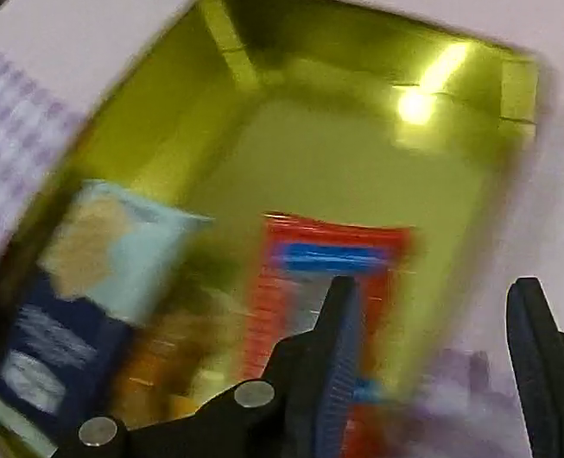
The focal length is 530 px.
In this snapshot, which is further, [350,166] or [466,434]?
[350,166]

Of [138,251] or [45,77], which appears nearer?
[138,251]

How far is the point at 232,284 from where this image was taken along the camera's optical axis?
0.229m

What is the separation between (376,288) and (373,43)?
0.360ft

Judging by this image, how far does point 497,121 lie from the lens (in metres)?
0.220

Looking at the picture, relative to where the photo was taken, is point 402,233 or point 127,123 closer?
point 402,233

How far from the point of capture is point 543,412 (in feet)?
0.242

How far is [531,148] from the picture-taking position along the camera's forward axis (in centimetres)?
21.2

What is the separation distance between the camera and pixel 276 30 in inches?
10.30

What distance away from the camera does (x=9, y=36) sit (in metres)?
0.388

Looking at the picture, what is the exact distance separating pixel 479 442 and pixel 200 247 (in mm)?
143

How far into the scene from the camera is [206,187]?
0.832ft

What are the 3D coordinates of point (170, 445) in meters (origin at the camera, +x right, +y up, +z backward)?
(-0.020, -0.036, -0.083)

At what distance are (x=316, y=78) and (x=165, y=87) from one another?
0.078 m

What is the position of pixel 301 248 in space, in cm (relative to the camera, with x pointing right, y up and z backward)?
(0.7, -0.8, -21.2)

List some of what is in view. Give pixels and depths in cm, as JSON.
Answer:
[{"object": "red packet", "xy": [334, 261], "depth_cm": 20.4}]

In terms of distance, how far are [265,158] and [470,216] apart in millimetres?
99

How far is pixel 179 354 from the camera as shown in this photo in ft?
0.679
